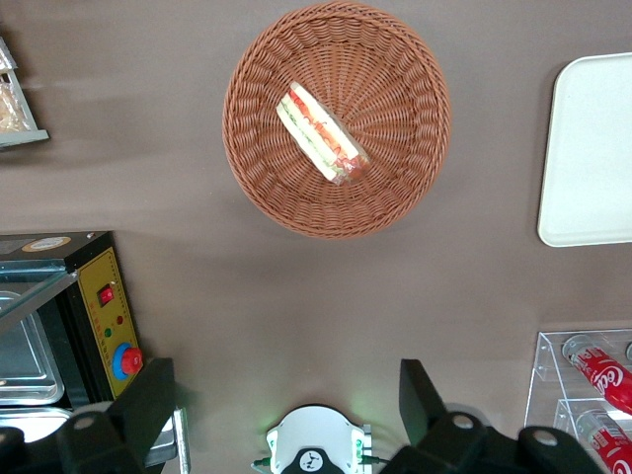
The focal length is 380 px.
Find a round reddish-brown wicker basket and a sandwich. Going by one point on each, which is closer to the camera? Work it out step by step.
Round reddish-brown wicker basket: pixel (394, 188), depth ≈ 54.4 cm
Sandwich: pixel (322, 133), depth ≈ 45.2 cm
Comparison: 45.2 < 54.4
Closer: sandwich
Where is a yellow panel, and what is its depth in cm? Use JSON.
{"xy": [94, 307], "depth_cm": 55.1}
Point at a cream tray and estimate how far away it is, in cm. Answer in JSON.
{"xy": [592, 148], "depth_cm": 53.9}
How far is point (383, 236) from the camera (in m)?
0.599
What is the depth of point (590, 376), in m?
0.581
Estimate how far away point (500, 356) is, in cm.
66.9
